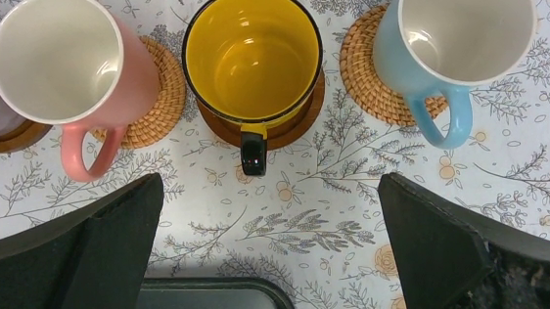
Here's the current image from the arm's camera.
How much more forward travel do the fingers need to be level with the pink mug at (69,66)? Use centimeters.
around 14.5 centimeters

How far forward, along the gripper's axis, is the woven coaster at (377,99) from the tips of the jaws? Use centimeters.
around 15.0 centimeters

How far must you still advance to be level with the light blue cup at (459,25)? Use centimeters.
around 16.2 centimeters

Please tell me the depth of the yellow cup at (252,52) as seen from the camera. Use centimeters.
around 32.4 centimeters

